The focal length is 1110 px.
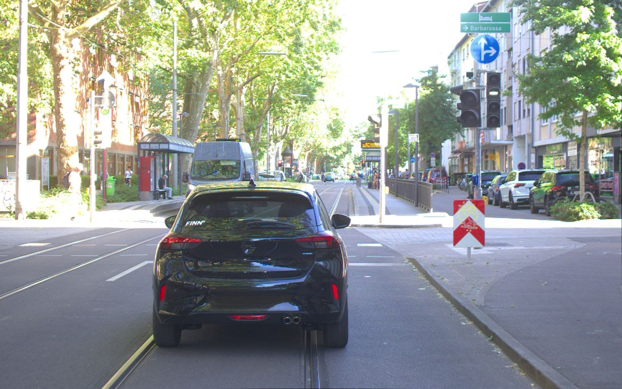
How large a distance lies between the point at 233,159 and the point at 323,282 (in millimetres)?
31192

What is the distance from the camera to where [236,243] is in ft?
29.6

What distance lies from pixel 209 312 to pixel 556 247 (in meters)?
14.7

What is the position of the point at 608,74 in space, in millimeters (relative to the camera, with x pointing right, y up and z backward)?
(9441, 3644, -35012)

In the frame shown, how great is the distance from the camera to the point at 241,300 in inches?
352

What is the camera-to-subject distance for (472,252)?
2113 centimetres

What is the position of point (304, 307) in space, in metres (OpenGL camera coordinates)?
(-0.04, -0.94, -8.94)

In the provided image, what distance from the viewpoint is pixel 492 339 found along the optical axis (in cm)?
1040

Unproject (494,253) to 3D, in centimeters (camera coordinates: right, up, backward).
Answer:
(350, -117, -2090)

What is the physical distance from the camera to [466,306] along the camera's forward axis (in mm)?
12540

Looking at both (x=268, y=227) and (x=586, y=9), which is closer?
(x=268, y=227)

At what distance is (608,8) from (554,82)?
3027 millimetres

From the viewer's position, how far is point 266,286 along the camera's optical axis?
899 cm

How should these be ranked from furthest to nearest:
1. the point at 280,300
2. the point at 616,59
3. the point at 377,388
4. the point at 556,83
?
the point at 556,83
the point at 616,59
the point at 280,300
the point at 377,388

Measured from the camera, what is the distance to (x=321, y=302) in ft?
29.7

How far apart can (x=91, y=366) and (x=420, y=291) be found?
6641mm

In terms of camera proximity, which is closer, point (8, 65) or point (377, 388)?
point (377, 388)

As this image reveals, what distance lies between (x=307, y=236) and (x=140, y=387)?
190cm

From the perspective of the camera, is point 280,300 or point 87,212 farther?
point 87,212

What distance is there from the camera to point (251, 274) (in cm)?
902

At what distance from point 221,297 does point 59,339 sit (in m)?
1.97

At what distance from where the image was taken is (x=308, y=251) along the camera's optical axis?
9.08m

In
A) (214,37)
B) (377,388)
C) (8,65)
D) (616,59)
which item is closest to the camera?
(377,388)
